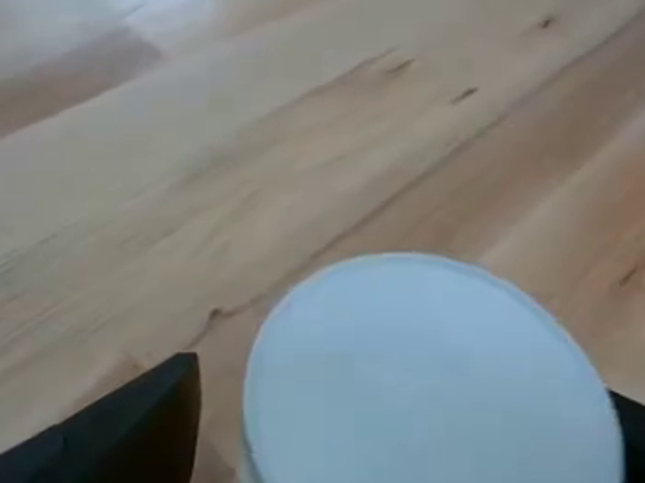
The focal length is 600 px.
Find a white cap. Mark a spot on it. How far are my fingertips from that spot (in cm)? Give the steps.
Where the fingertips would meet: at (354, 379), depth ≈ 11.0 cm
White cap: at (430, 421), depth ≈ 7.1 cm
Forward = object depth - fingertip depth = 7.1 - 11.0 = -3.9 cm
Right of the fingertips ≈ 0.5 cm
Down from the fingertips ≈ -0.2 cm
Total distance = √(forward² + right² + down²) = √((-3.9)² + 0.5² + (-0.2)²) = 3.9 cm
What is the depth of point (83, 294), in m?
0.155
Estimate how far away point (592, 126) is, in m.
0.221
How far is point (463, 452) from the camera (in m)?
0.069
